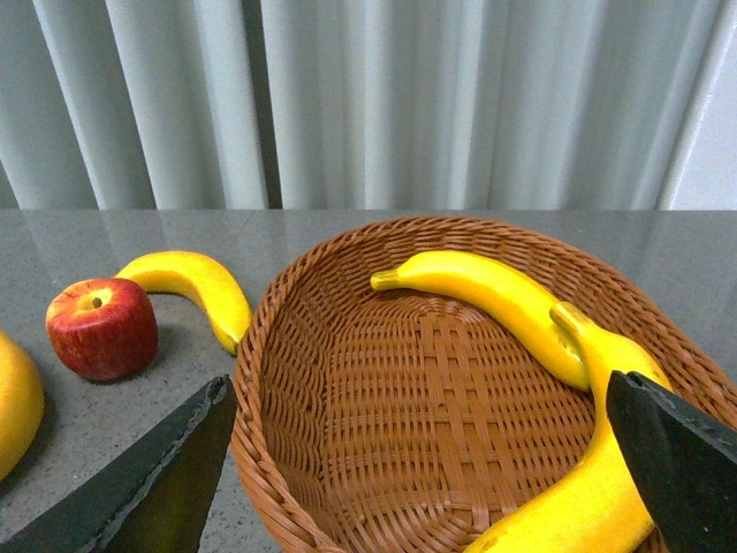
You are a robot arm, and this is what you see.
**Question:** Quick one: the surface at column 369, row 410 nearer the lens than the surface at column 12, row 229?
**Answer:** Yes.

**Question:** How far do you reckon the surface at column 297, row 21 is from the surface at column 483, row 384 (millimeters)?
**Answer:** 454 millimeters.

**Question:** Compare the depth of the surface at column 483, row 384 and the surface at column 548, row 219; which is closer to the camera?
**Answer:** The surface at column 483, row 384.

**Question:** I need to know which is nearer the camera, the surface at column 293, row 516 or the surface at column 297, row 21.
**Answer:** The surface at column 293, row 516.

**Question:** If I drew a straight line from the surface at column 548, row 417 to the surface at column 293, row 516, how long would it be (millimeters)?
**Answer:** 186 millimeters.

